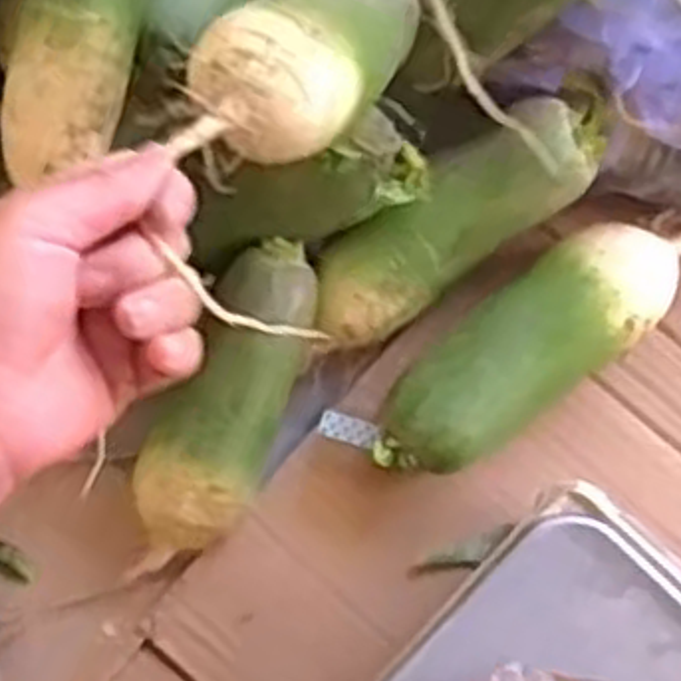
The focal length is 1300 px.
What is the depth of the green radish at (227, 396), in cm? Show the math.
Endpoints: (283, 241), (149, 574)
Actual span ≈ 16.2 cm
Span in pixels = √((283 − 149)² + (574 − 241)²) = 359 px
Depth = focal length × actual span ÷ span in pixels = 1300 × 16.2 ÷ 359 = 58.7 cm
